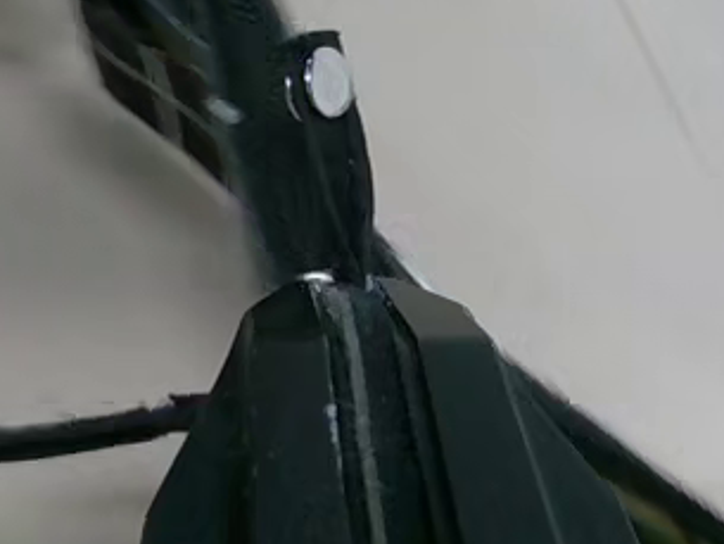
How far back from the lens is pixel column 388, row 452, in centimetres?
7.0 centimetres

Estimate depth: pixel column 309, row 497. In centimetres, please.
6.4 centimetres

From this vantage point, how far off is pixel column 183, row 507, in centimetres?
6.6 centimetres

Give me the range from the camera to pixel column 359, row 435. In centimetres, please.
7.0 centimetres

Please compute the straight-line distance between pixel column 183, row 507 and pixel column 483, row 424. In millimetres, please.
22 millimetres

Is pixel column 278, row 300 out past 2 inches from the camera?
yes

